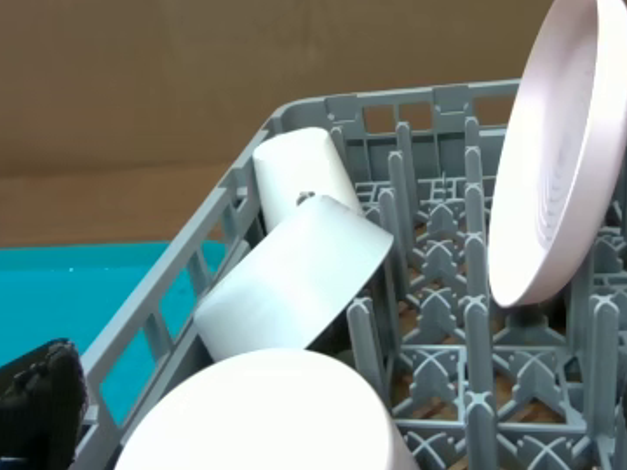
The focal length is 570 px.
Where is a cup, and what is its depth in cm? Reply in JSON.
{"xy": [296, 161], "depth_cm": 38.8}
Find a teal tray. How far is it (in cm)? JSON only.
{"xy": [6, 300], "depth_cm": 47.2}
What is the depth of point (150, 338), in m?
0.279
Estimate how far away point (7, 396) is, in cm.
7.5
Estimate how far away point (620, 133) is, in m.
0.219
